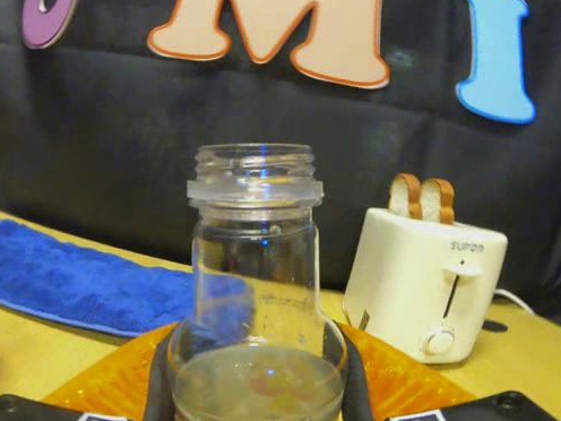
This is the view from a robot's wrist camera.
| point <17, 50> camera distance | 18 inches. |
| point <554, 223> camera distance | 21 inches. |
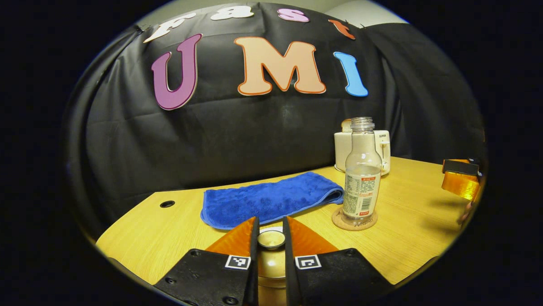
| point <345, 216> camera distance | 8 inches. |
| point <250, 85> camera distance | 17 inches. |
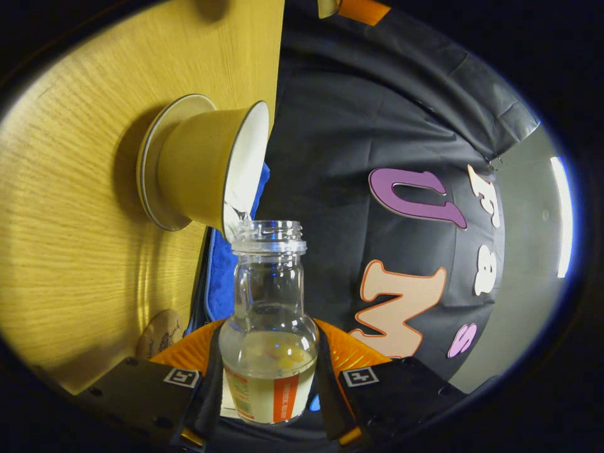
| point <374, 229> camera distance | 22 inches. |
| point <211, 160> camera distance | 3 inches. |
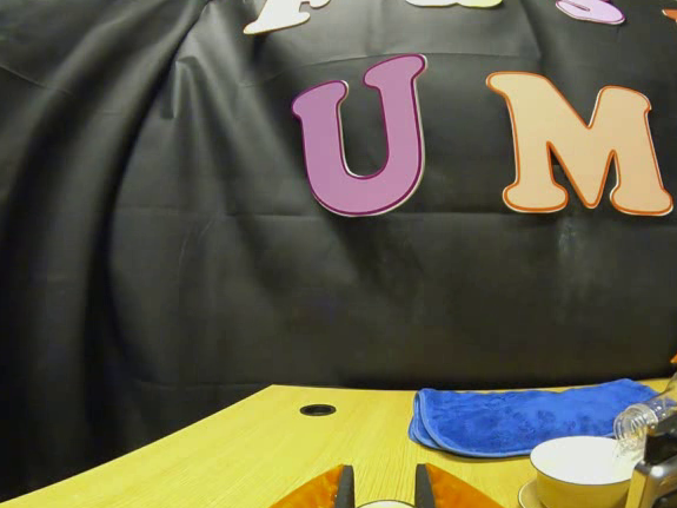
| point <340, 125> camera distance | 26 inches. |
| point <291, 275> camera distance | 27 inches. |
